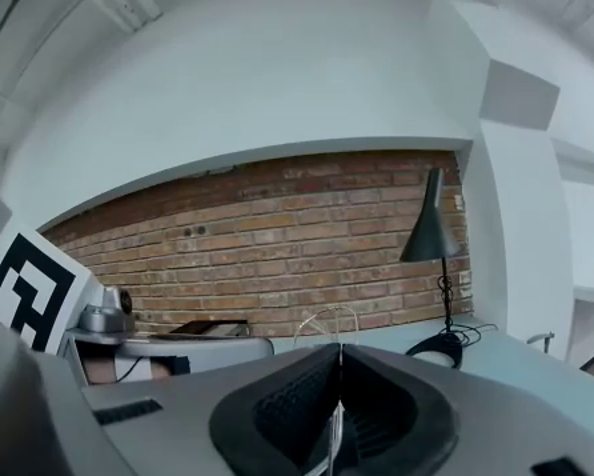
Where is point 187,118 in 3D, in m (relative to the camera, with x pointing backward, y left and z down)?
(-0.715, 0.446, -0.461)

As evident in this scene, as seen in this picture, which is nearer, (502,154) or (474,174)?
(502,154)

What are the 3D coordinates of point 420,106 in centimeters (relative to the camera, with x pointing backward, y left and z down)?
(-55.1, -40.6, -47.9)

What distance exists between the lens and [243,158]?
704mm

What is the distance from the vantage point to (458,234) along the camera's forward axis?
2.025 feet

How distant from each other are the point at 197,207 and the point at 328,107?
2.060 ft

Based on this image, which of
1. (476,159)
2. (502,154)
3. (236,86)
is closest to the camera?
(502,154)

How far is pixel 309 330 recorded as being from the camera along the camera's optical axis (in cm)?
70.7

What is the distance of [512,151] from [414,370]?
33.35 inches

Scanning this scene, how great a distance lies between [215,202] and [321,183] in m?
0.429

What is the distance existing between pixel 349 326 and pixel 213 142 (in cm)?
81.6

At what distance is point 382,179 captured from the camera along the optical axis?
690 millimetres

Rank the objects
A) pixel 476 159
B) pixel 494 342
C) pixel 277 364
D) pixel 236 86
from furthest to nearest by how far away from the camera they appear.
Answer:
pixel 236 86 > pixel 476 159 > pixel 494 342 > pixel 277 364

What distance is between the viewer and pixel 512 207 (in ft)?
1.355

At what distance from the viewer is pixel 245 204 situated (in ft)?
2.575

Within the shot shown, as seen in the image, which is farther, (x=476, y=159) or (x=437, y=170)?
(x=476, y=159)

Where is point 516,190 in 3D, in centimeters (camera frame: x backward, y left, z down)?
(-41.1, -70.6, -17.7)

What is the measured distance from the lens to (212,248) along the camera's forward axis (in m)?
0.801

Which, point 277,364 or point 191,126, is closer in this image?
point 277,364

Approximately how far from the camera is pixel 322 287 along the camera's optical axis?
0.709 m

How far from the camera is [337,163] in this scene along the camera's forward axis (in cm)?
72.7

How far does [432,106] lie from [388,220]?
0.461 m

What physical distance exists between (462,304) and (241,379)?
87.7 centimetres
